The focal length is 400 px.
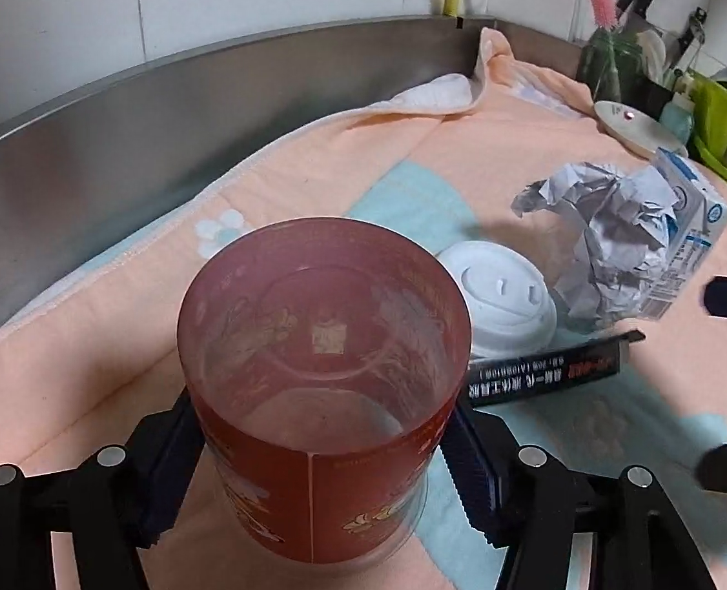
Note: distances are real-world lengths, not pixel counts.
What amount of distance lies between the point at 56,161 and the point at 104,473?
0.182m

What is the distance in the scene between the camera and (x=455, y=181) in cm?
33.6

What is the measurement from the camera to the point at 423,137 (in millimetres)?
378

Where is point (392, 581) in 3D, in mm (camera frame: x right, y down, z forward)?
(15, 115, 129)

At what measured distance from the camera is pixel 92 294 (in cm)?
18.1

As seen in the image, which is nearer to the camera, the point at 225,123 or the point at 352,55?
the point at 225,123

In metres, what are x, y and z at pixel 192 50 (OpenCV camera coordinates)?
(-0.109, -0.161, 0.208)

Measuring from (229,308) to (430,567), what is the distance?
0.444 ft

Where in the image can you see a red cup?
(326, 406)

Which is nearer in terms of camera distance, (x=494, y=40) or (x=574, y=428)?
(x=574, y=428)

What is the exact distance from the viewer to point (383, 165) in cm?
32.8

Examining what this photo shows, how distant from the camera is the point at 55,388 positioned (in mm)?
146

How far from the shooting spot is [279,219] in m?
0.247

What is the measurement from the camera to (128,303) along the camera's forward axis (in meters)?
0.186

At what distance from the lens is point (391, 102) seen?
35.9cm

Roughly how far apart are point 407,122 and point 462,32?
265 mm

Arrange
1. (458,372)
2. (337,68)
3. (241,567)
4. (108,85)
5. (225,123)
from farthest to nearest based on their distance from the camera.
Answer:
1. (337,68)
2. (225,123)
3. (108,85)
4. (241,567)
5. (458,372)

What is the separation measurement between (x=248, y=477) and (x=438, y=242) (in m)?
0.225
